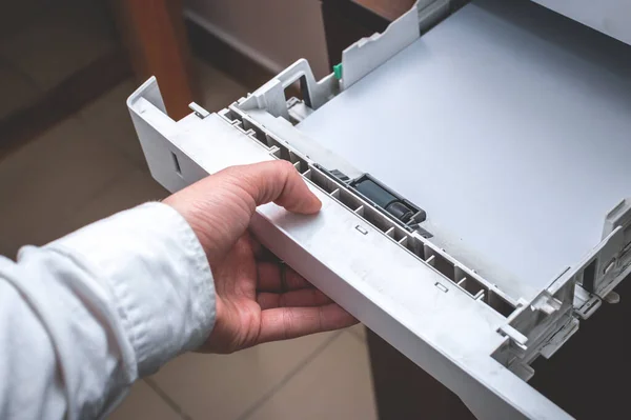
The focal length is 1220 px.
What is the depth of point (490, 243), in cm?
80.6
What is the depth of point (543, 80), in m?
0.914
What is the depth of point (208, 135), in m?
0.856
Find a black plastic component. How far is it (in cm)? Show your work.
Pixel: (388, 200)
Endpoints: (354, 180), (424, 220)
Apparent span = √((424 − 354)² + (220 − 180)²) = 81 px
Real span ≈ 5.4 cm
Distance = focal length × real span / apparent span = 1220 × 5.4 / 81 = 81.3 cm
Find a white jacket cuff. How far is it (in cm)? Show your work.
Pixel: (151, 279)
Endpoints: (114, 216), (191, 348)
Apparent span = √((191 − 114)² + (348 − 216)²) = 153 px
Real span ≈ 9.4 cm
Distance = focal length × real span / apparent span = 1220 × 9.4 / 153 = 75.0 cm
